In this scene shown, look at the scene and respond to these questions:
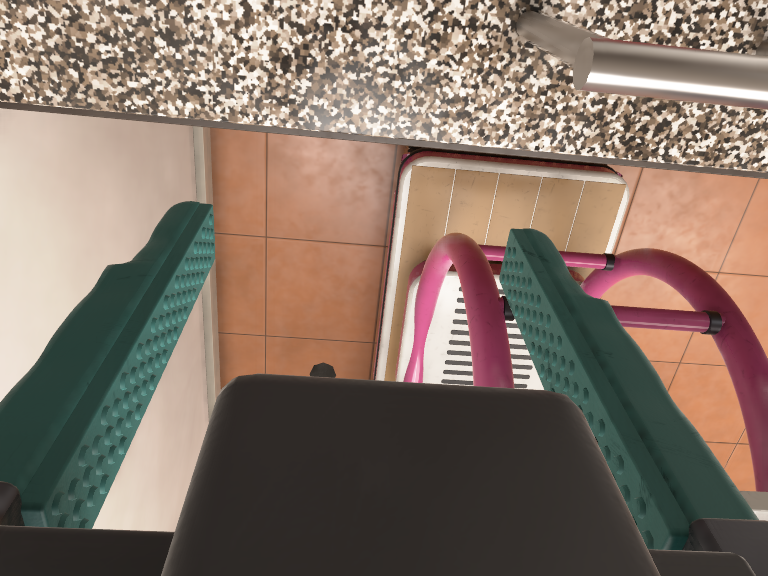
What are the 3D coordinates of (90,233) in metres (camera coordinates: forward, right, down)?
(0.804, -0.394, -0.073)

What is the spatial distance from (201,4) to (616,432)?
1.533ft

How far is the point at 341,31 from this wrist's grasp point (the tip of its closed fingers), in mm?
357

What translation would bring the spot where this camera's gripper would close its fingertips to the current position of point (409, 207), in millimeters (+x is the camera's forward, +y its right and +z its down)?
(1106, 60, -159)

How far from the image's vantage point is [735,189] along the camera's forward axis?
4.870ft

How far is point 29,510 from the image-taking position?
7.4 cm

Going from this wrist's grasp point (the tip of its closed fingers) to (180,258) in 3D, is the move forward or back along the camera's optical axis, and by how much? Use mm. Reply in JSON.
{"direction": "back", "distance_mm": 36}

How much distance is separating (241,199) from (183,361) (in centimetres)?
40.8

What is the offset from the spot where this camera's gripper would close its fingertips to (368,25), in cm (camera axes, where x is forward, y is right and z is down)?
(30.0, -0.6, -19.3)

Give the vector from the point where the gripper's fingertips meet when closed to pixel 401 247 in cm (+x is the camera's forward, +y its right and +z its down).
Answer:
(115.4, 4.5, -7.7)

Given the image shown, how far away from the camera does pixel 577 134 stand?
0.517 m

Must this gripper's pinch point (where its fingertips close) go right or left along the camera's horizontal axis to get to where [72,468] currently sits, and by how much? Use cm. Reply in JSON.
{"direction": "left", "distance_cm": 3.7}

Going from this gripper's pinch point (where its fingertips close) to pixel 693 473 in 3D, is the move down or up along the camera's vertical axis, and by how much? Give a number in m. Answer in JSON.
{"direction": "down", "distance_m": 0.040}

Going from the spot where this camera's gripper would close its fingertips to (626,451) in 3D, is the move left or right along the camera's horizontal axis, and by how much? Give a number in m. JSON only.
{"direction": "right", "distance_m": 0.044}

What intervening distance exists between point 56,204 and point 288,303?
922 mm

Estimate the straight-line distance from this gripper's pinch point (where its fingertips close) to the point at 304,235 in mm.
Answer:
1358

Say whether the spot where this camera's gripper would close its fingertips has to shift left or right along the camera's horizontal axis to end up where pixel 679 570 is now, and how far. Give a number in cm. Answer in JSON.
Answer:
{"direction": "right", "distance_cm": 3.7}

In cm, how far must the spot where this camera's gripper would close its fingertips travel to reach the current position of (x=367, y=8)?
35.8

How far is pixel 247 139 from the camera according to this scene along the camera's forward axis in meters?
1.382

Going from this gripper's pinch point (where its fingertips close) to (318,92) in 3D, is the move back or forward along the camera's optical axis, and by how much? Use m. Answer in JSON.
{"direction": "forward", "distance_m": 0.324}
